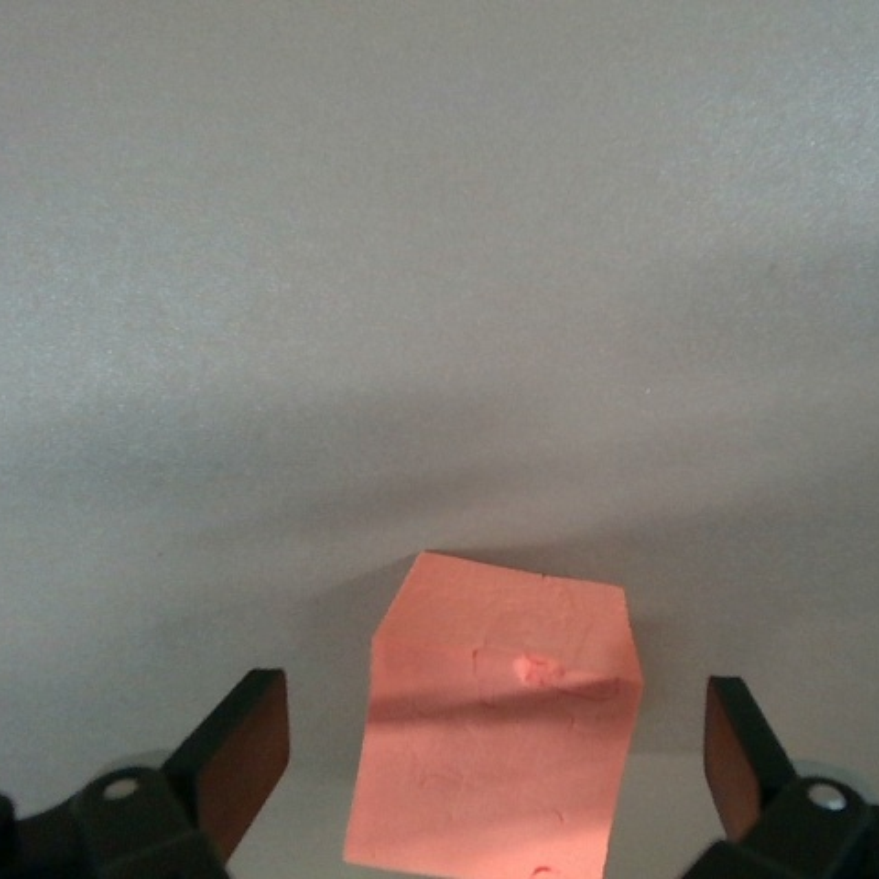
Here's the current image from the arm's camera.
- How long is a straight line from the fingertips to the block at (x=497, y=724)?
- approx. 0.5 centimeters
